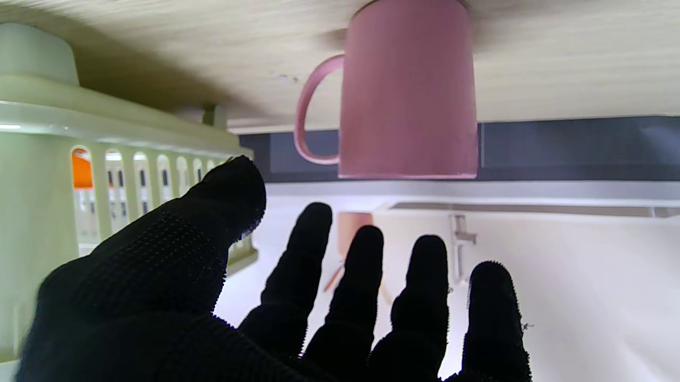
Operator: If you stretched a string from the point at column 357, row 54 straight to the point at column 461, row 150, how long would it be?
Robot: 7.0 centimeters
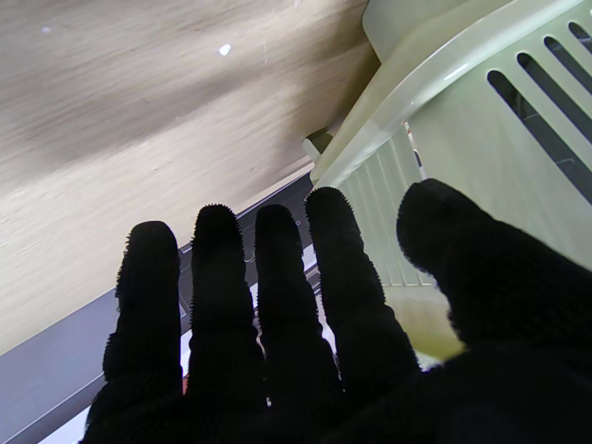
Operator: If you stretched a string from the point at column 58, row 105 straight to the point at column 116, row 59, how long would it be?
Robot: 2.8 centimeters
